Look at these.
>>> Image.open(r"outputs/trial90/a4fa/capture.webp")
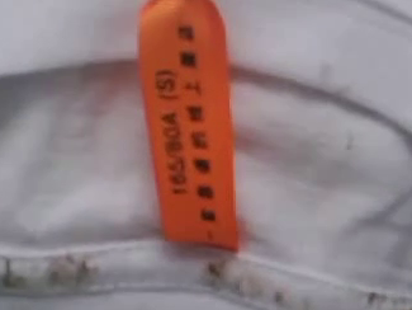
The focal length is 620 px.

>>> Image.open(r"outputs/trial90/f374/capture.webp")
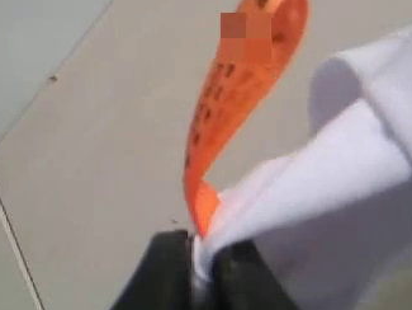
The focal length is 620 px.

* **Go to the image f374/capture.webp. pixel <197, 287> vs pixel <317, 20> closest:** pixel <197, 287>
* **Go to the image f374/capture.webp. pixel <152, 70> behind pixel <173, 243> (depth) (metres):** 0.407
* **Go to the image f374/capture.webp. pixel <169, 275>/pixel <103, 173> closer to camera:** pixel <169, 275>
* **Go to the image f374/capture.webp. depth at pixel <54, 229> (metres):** 0.566
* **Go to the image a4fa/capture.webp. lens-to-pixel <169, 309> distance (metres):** 0.127
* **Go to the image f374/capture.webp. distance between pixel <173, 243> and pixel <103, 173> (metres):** 0.436
